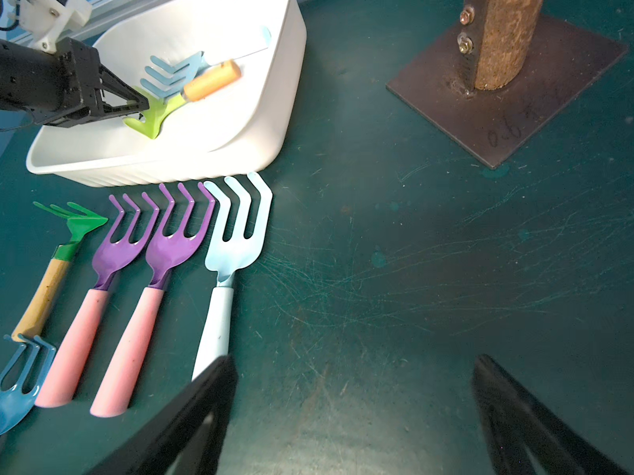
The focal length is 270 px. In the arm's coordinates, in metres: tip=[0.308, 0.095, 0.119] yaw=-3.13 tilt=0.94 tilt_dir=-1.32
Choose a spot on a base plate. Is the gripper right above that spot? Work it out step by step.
Base plate: pixel (491, 121)
Spot straight below the gripper: (394, 371)
Gap right in the picture: about 0.099 m
Gap up in the picture: about 0.189 m
Picture right, in the arm's axes = (cos(yaw), sin(yaw)) = (cos(-3.13), sin(-3.13)) = (-1.000, -0.012)
Picture up, in the arm's axes = (-sin(yaw), cos(yaw)) = (0.012, -1.000)
Move = gap right * picture right + gap up * picture up = 0.099 * (-1.000, -0.012) + 0.189 * (0.012, -1.000) = (-0.097, -0.190) m
Goal = tip + move = (0.308, 0.095) + (-0.097, -0.190) = (0.211, -0.095) m
Length of the move = sqrt((-0.097)^2 + (-0.190)^2) = 0.213 m
Lined up (within 0.02 m)? 0.213 >= 0.02, so no
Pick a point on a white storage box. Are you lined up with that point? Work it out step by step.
White storage box: pixel (256, 101)
Spot straight below the gripper: (394, 371)
Gap right in the picture: about -0.097 m
Gap up in the picture: about 0.199 m
Picture right, in the arm's axes = (cos(yaw), sin(yaw)) = (cos(-3.13), sin(-3.13)) = (-1.000, -0.012)
Picture up, in the arm's axes = (-sin(yaw), cos(yaw)) = (0.012, -1.000)
Move = gap right * picture right + gap up * picture up = -0.097 * (-1.000, -0.012) + 0.199 * (0.012, -1.000) = (0.099, -0.198) m
Goal = tip + move = (0.308, 0.095) + (0.099, -0.198) = (0.407, -0.103) m
Length of the move = sqrt(0.099^2 + (-0.198)^2) = 0.221 m
Lined up (within 0.02 m)? 0.221 >= 0.02, so no
